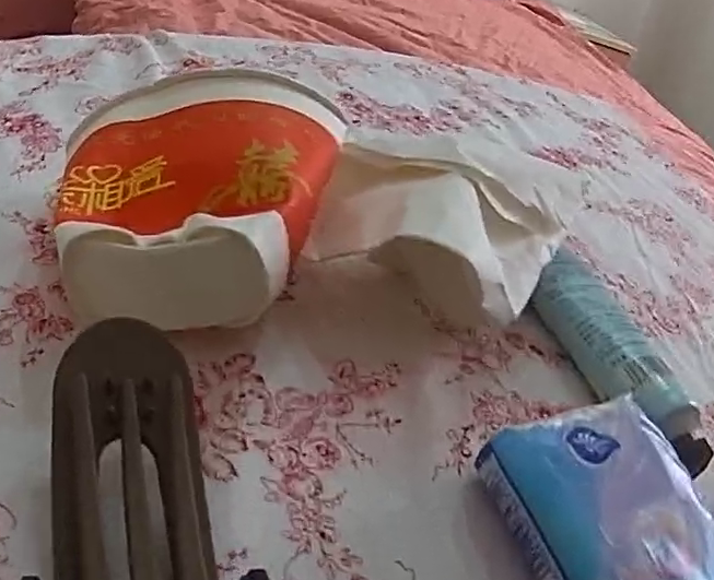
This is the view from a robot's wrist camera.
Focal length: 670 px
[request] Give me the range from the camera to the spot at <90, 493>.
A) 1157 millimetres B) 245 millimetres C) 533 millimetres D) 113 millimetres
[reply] D
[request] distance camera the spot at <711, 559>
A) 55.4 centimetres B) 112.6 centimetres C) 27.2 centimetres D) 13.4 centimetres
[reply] D
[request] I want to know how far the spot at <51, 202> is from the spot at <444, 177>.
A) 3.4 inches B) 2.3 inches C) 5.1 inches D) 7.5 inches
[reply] C
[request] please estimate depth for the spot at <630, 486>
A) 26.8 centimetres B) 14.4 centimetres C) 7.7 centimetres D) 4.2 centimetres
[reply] B
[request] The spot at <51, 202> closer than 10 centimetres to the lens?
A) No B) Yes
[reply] A
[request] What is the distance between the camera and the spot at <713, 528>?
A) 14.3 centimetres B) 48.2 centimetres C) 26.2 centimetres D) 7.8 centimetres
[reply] A
